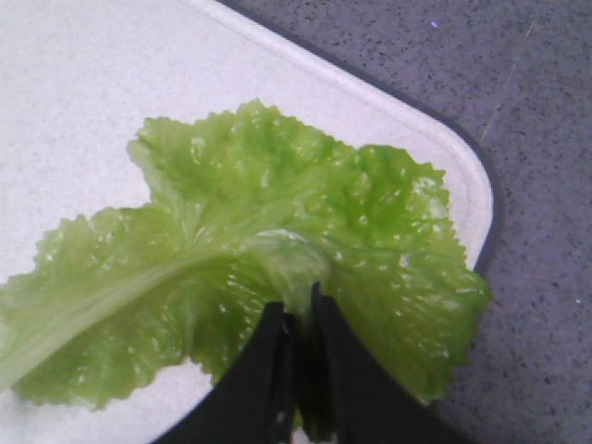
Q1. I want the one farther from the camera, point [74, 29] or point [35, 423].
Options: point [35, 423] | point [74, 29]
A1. point [74, 29]

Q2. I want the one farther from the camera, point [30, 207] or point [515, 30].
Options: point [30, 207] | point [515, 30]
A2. point [515, 30]

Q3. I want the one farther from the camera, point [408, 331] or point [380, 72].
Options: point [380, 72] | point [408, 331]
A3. point [380, 72]

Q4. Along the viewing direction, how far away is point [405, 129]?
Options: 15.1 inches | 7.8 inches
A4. 7.8 inches

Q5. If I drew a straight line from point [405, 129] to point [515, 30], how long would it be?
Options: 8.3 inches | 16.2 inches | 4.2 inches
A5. 4.2 inches

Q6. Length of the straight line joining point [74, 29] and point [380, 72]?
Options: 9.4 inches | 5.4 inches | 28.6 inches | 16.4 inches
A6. 5.4 inches

